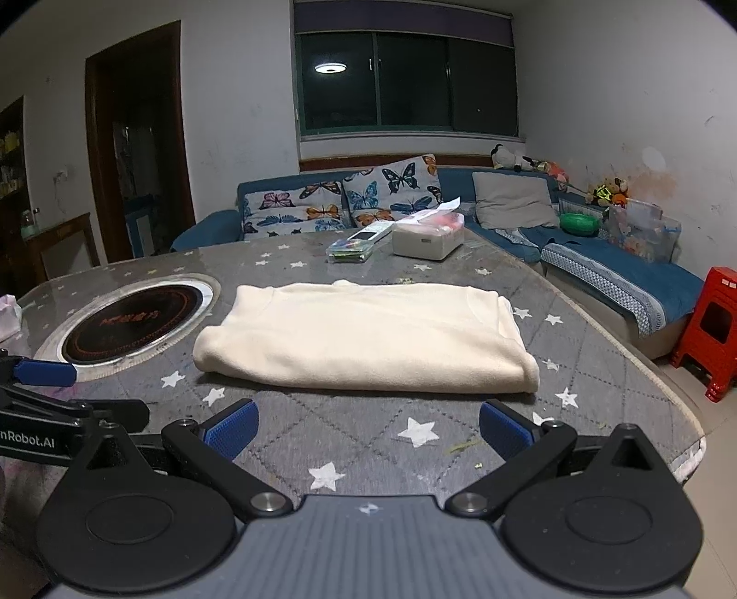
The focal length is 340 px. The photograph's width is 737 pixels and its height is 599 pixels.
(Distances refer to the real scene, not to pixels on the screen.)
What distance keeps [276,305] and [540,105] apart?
319.4 cm

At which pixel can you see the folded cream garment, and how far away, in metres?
(364, 339), 0.283 metres

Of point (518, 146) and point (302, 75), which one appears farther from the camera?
point (518, 146)

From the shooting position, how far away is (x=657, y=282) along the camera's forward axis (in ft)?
3.823

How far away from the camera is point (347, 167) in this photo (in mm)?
2336

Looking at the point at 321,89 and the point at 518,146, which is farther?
the point at 518,146

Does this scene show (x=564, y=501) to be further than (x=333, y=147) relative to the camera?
No

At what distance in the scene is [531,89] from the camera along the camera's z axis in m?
2.388

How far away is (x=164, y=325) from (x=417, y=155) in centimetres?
263.3

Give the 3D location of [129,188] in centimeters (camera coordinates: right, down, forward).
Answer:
(-286.0, -156.2, 317.4)

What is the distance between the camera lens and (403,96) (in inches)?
102.08

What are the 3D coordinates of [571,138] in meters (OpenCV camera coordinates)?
(1.625, -1.431, 2.090)

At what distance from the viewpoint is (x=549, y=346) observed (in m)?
0.301

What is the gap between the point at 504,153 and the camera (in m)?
2.206

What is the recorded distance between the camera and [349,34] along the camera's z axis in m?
2.239

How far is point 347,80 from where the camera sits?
246.5 centimetres

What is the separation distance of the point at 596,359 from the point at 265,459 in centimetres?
29.8

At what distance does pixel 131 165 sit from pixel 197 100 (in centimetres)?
223.6
